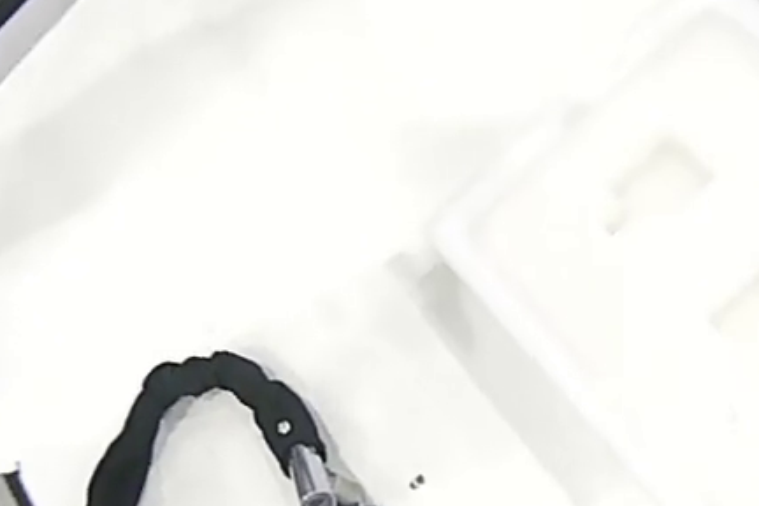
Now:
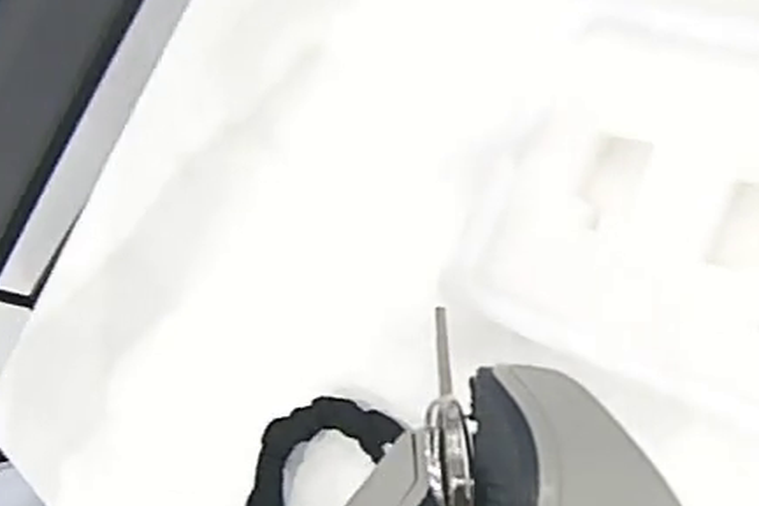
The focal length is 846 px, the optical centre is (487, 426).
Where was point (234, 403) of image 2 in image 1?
[129, 331]
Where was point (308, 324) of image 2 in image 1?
[232, 266]
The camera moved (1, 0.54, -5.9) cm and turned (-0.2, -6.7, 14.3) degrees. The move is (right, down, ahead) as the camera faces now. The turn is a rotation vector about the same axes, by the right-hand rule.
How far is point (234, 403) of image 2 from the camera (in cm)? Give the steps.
Match in image 1: (129, 331)
Lens distortion: small
Corrected for the turn = (129, 331) rotated by (0.2, 6.7, -14.3) degrees = (228, 408)
Parallax in x = 228 - 234 = -6 px, too small to triangulate
Estimated depth ≈ 63.3 cm
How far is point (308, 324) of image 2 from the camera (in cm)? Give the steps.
Match in image 1: (232, 266)
Lens distortion: small
Corrected for the turn = (232, 266) rotated by (0.2, 6.7, -14.3) degrees = (305, 322)
Parallax in x = 305 - 308 = -3 px, too small to triangulate
Estimated depth ≈ 60.6 cm
